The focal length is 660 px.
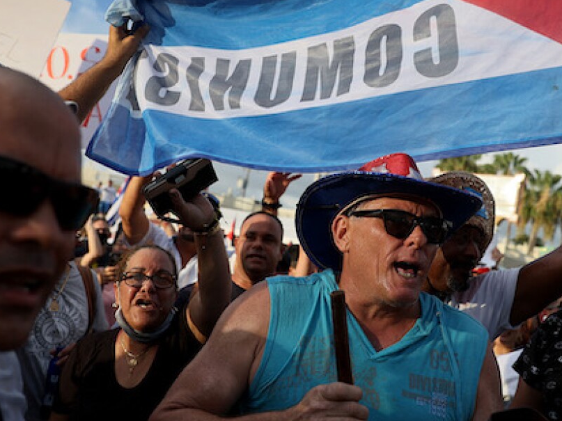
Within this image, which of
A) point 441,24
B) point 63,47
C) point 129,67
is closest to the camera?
point 441,24

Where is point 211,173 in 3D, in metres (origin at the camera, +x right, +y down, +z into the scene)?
(-0.32, -0.17, 3.04)

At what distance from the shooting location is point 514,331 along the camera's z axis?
6.02m

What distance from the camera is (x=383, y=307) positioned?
236 cm

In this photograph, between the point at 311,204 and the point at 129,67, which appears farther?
the point at 129,67

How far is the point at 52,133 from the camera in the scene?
1187mm

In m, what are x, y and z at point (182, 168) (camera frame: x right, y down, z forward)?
(-0.43, -0.19, 2.94)

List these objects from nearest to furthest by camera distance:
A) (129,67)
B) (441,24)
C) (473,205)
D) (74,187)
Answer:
(74,187) < (473,205) < (441,24) < (129,67)

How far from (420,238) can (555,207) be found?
213 ft

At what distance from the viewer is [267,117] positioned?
360cm

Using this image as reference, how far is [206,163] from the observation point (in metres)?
2.99

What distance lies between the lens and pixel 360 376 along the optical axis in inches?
85.7

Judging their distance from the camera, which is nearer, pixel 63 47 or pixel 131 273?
pixel 131 273

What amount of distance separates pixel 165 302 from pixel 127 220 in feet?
5.23

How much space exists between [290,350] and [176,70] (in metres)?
2.27

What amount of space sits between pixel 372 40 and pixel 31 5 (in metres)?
2.55

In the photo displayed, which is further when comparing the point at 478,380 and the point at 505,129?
the point at 505,129

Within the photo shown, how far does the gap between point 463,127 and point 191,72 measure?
167cm

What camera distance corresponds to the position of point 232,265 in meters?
7.08

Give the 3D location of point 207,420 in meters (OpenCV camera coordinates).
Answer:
(-0.21, 0.62, 1.98)

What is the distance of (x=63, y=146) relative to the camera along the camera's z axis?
1.21 m

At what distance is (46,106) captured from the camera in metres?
1.19

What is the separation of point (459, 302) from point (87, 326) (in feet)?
7.06
